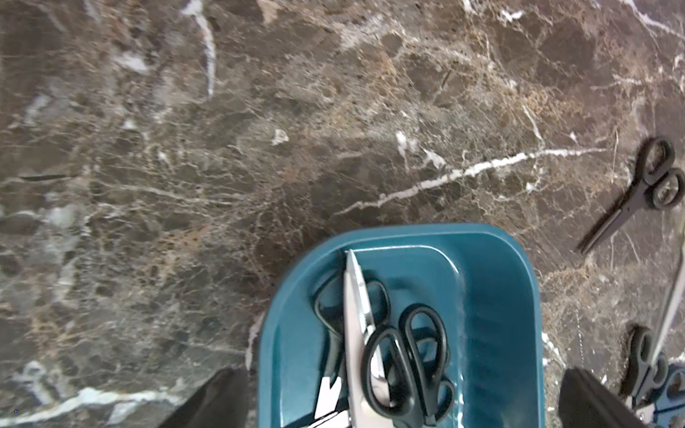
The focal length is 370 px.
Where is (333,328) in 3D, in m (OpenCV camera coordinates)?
(-0.003, 0.064, 0.238)

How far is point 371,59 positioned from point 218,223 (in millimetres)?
139

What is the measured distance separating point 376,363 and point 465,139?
0.534 ft

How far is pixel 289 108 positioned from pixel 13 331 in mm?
165

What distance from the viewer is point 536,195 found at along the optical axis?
29.8cm

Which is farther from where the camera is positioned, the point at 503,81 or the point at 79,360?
the point at 503,81

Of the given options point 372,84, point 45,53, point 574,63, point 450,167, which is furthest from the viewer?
point 574,63

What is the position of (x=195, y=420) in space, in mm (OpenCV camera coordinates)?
(-27, 37, 82)

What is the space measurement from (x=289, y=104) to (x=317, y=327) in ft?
0.430

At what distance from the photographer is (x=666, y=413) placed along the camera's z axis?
35.1 cm

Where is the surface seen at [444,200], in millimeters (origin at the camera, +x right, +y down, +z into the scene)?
(78, -10, 272)

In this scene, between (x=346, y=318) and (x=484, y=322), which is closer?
(x=346, y=318)

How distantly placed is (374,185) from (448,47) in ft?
0.388

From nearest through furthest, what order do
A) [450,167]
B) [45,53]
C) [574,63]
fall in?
1. [45,53]
2. [450,167]
3. [574,63]

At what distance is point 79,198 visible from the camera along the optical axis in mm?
209

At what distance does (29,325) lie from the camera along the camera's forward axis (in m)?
0.207

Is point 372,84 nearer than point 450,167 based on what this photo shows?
Yes

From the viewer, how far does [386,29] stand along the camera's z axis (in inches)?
9.98

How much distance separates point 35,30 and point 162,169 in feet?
0.271

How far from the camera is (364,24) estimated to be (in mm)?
249

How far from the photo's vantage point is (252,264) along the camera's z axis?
0.235 meters

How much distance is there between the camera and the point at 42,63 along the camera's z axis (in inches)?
7.96

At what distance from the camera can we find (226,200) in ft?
0.750
